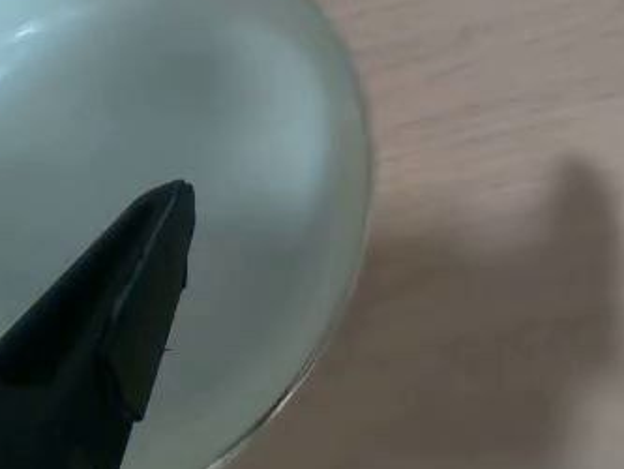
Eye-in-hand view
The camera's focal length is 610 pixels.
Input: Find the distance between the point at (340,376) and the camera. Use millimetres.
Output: The camera is 150 mm from the point at (340,376).
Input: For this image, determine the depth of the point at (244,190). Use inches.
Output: About 6.7 in.
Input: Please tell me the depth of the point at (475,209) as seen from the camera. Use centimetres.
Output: 15.7 cm from the camera.
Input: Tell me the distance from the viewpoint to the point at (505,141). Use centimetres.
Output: I'd estimate 16.1 cm.
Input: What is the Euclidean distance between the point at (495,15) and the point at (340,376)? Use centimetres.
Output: 11.2 cm
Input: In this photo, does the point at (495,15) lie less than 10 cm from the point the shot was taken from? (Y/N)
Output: N.
